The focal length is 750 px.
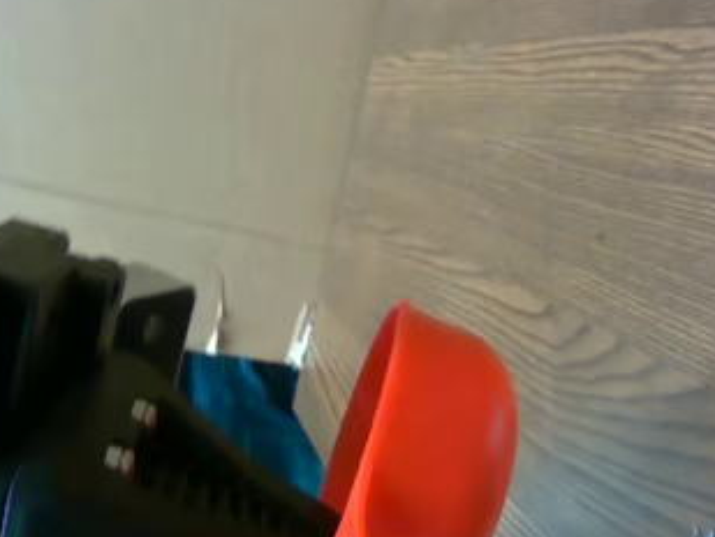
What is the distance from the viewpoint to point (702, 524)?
32.5 cm

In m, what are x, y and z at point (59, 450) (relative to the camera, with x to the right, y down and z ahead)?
(-0.053, 0.032, 0.129)

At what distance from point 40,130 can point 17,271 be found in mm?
710

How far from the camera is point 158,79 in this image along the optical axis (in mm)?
800

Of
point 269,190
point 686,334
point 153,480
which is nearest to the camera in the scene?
point 153,480

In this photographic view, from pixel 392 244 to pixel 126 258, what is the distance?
1.017 feet

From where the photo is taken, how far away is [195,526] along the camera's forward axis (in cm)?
13.6

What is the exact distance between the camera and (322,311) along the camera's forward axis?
2.832 ft

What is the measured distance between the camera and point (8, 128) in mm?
764

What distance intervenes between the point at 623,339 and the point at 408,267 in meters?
0.287

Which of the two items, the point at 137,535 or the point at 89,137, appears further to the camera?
the point at 89,137

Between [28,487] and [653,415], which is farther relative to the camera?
[653,415]

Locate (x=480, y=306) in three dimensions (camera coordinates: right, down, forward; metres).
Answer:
(0.086, 0.027, 0.534)

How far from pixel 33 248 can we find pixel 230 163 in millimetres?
705

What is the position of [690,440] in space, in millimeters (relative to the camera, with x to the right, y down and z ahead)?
(149, 78, 339)

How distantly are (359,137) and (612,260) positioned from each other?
0.476 metres

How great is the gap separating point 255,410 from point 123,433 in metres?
0.823

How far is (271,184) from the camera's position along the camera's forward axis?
85.7 centimetres

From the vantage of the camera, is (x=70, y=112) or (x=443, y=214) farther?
(x=70, y=112)

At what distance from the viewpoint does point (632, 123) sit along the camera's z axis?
16.46 inches

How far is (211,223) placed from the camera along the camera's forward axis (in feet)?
2.770

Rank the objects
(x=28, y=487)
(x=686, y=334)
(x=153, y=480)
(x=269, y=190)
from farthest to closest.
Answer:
(x=269, y=190), (x=686, y=334), (x=153, y=480), (x=28, y=487)

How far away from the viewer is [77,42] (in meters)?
0.770
